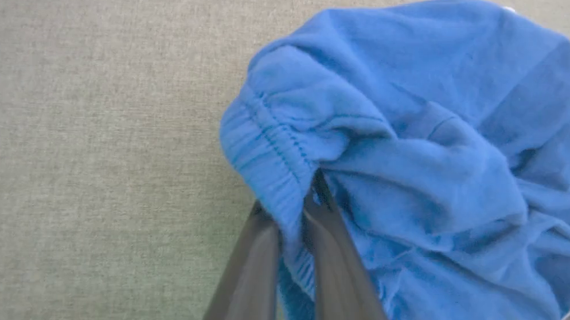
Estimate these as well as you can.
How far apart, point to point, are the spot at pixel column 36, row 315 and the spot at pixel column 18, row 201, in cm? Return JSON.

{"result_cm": 5.3}

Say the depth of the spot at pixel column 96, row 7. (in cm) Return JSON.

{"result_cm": 16.5}

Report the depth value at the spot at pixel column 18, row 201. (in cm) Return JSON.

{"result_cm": 13.1}

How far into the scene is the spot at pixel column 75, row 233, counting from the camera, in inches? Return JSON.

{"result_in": 5.1}

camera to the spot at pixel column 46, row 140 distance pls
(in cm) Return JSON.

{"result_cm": 13.9}

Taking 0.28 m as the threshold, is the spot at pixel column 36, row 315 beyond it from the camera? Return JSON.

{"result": false}

